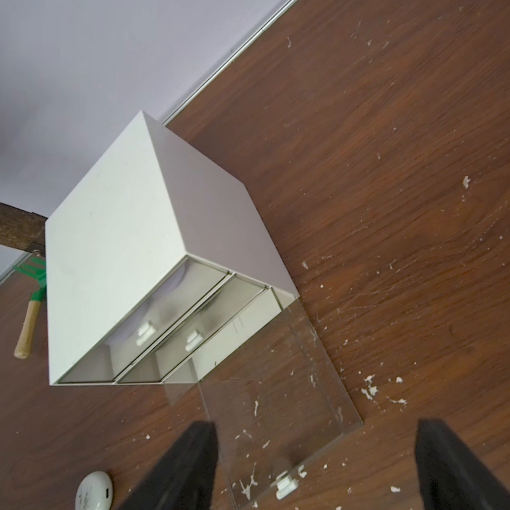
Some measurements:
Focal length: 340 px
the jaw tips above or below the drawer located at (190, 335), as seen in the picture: below
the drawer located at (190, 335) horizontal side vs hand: left
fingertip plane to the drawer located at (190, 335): 6.7 in
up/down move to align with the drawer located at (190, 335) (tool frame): 4.3 in down
